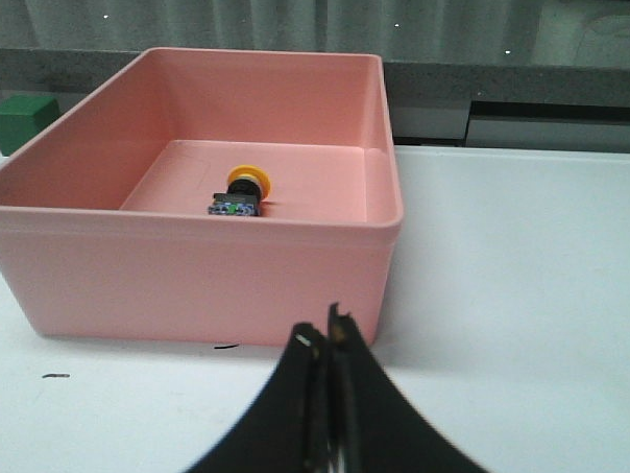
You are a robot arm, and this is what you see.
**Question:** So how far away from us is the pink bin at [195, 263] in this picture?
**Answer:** Roughly 283 mm.

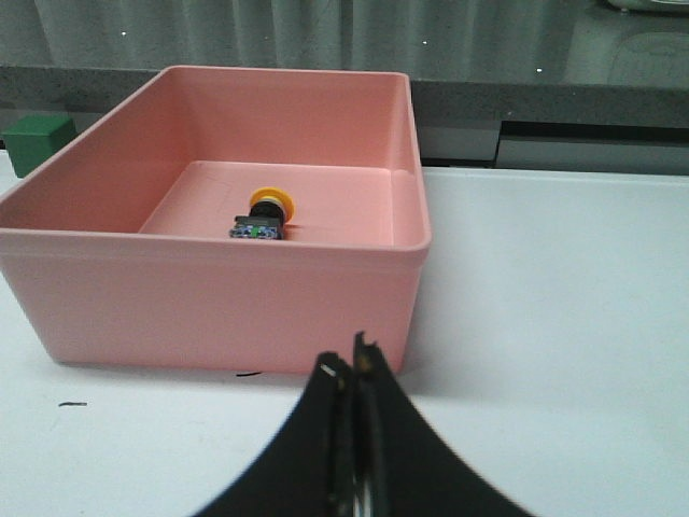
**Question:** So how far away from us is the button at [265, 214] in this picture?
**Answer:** Roughly 427 mm.

